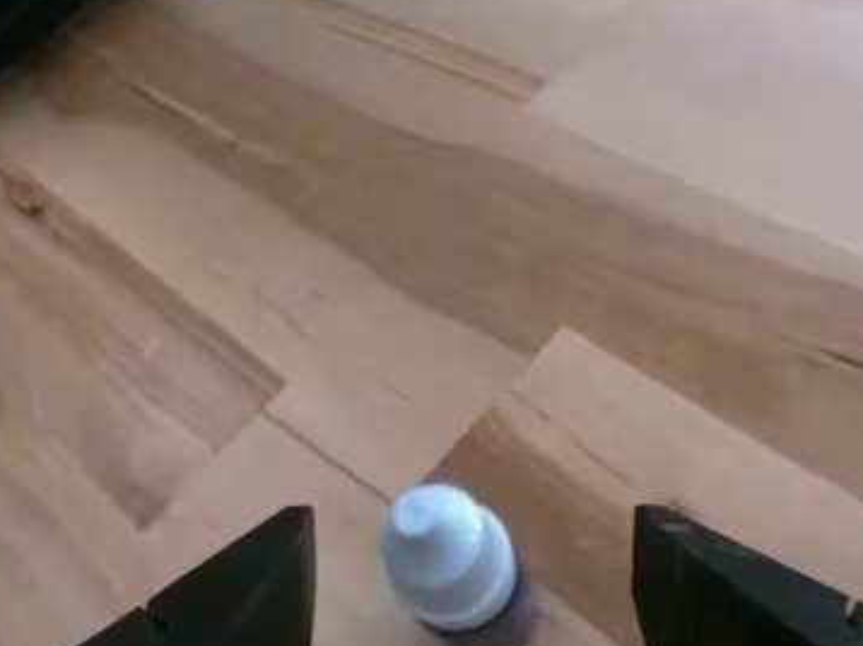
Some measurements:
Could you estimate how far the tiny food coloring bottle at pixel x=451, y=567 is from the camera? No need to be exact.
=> ~10 cm.
